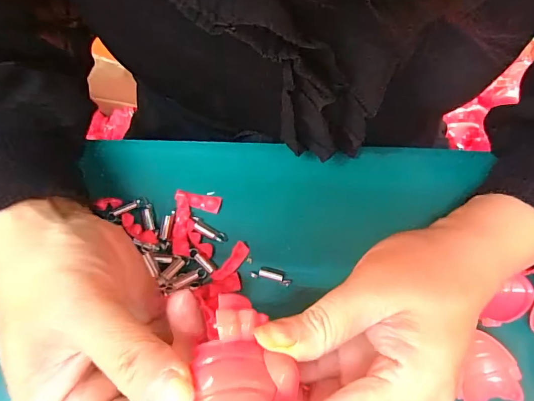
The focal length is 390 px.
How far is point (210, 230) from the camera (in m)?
0.261
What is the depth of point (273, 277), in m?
0.255
